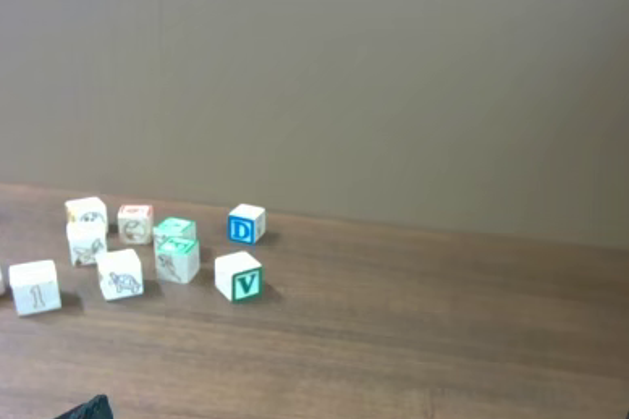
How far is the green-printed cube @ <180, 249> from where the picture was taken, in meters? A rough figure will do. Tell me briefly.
The distance between the lens and the green-printed cube @ <180, 249> is 0.45 meters.
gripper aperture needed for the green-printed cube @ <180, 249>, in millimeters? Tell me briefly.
The physical width of the green-printed cube @ <180, 249> comes out to 35 millimeters.
